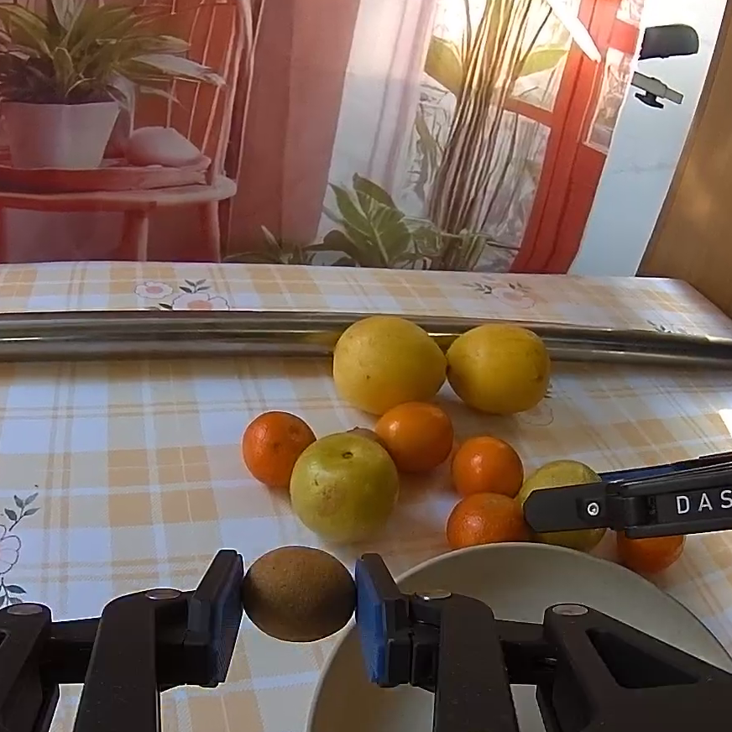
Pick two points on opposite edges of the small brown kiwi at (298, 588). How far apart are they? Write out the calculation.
Real size ~ 2.2 cm
Edge pixels: (298, 546), (298, 641)
Size in the image = 641 - 546 = 95 px
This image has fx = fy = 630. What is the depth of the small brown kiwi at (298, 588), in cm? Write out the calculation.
Distance from the camera = focal length * real size / size in the image = 630 * 2.2 / 95 = 14.6 cm
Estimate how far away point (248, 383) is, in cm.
35.7
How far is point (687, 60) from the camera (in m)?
0.759
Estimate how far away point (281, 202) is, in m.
0.756
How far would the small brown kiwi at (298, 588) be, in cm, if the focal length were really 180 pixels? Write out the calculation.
Distance from the camera = focal length * real size / size in the image = 180 * 2.2 / 95 = 4.2 cm
